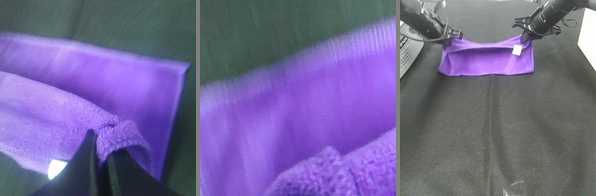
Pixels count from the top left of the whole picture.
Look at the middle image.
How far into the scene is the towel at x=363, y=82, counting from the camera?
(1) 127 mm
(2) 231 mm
2
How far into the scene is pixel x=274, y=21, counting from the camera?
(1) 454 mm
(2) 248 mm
2
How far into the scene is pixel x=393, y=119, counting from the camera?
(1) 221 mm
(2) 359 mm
1
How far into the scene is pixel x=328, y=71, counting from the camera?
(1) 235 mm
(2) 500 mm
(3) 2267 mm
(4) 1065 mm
1
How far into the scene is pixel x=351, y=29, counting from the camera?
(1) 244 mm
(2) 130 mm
1
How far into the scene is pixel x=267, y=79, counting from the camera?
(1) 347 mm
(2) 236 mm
2
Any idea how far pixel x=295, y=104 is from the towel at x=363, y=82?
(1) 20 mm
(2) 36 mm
2
